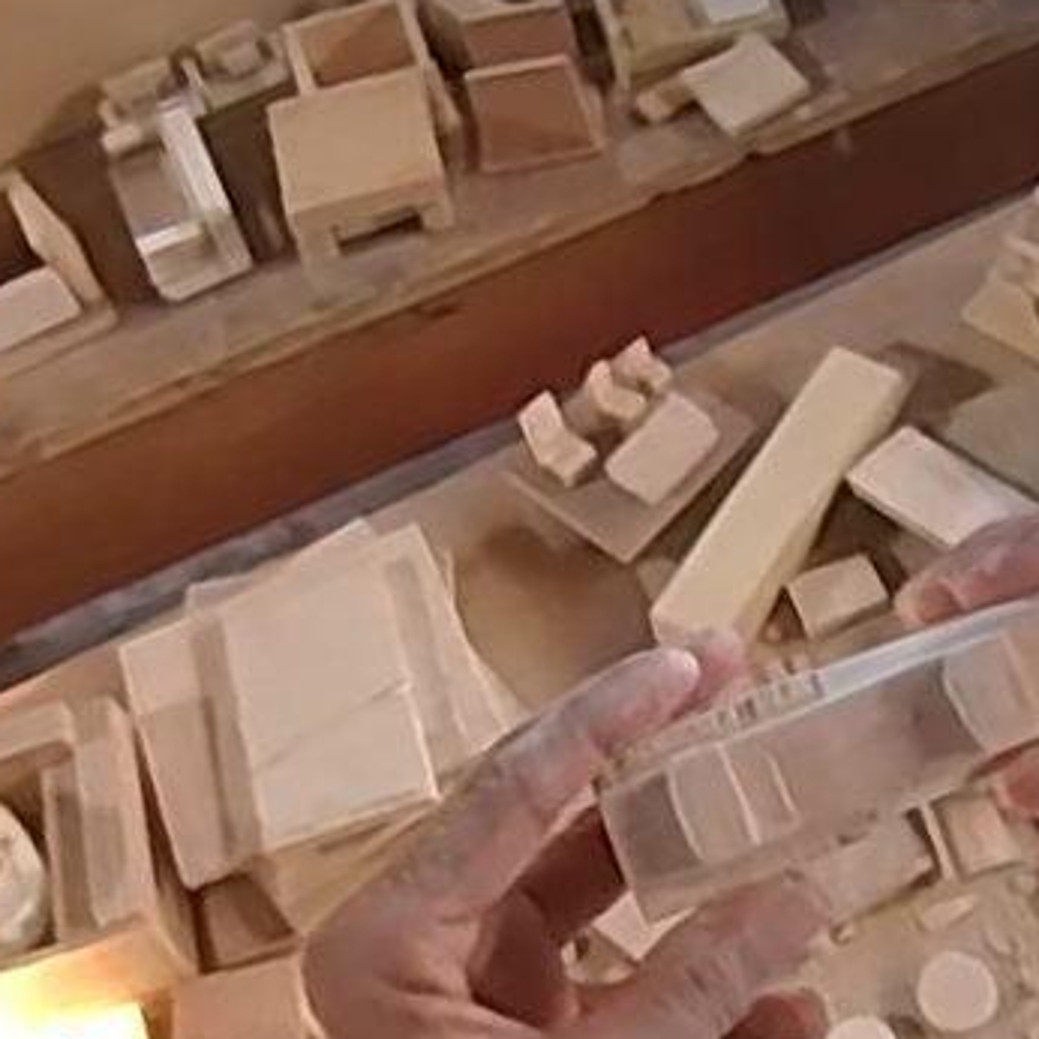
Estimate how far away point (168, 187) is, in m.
0.966
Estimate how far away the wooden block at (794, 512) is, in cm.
85.6
